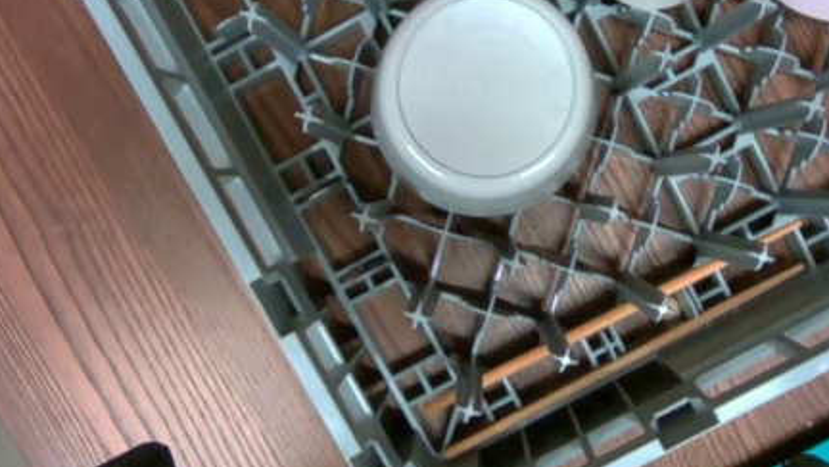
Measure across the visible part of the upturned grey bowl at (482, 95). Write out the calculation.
Physical span ≈ 10.3 cm
Edge pixels: (405, 179), (565, 19)
Apparent span = √((565 - 405)² + (179 - 19)²) = 226 px
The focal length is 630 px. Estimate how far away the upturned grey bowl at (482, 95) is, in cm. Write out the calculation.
Depth = focal length × physical span / apparent span = 630 × 10.3 / 226 = 28.7 cm
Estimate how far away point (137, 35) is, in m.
0.283
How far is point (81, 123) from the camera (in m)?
0.377
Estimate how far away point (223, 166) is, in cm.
31.1
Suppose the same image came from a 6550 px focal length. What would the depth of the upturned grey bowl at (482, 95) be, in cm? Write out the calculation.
Depth = focal length × physical span / apparent span = 6550 × 10.3 / 226 = 298.5 cm
